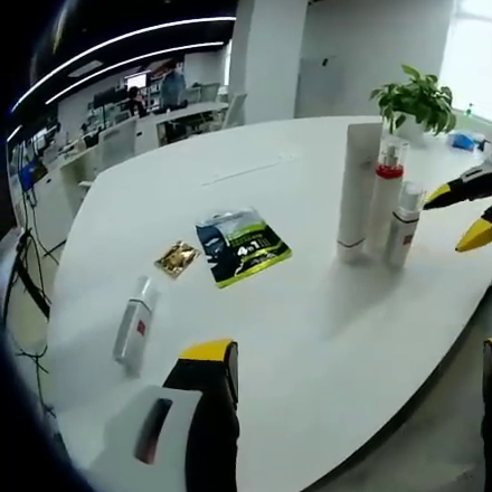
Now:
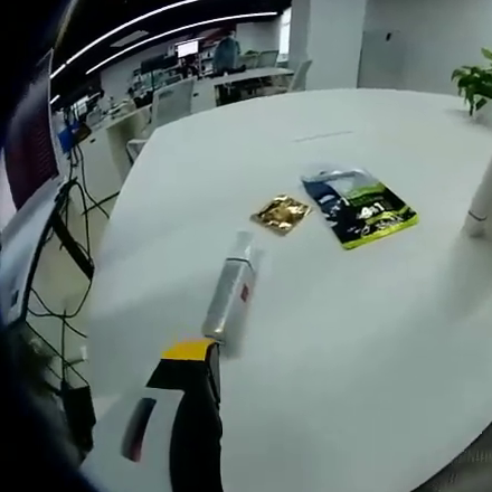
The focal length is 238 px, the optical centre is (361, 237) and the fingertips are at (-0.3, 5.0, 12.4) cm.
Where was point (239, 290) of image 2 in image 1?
[135, 326]
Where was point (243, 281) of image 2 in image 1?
[138, 318]
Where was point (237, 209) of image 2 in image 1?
[146, 256]
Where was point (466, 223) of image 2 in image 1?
[338, 250]
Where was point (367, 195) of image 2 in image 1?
[247, 234]
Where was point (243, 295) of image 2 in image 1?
[140, 330]
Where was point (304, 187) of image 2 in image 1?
[197, 232]
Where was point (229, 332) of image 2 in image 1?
[131, 360]
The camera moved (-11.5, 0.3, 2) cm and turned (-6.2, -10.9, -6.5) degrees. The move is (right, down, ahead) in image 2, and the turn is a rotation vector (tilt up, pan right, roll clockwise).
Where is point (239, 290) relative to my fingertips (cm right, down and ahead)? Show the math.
In image 1: (135, 326)
Lens distortion: too large to triangulate
Depth ≈ 19.6 cm
Right of the camera ≈ -11.3 cm
Down from the camera ≈ 5.0 cm
From the fingertips = (right, down, depth) − fingertips = (-11.3, 5.0, 19.6) − (-0.3, 5.0, 12.4) = (-11.0, 0.0, 7.2) cm
Between the fingers? no
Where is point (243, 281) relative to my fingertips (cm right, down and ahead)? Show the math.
In image 1: (138, 318)
Lens distortion: too large to triangulate
Depth ≈ 20.4 cm
Right of the camera ≈ -11.3 cm
Down from the camera ≈ 4.2 cm
From the fingertips = (right, down, depth) − fingertips = (-11.3, 4.2, 20.4) − (-0.3, 5.0, 12.4) = (-11.0, -0.8, 8.0) cm
Between the fingers? no
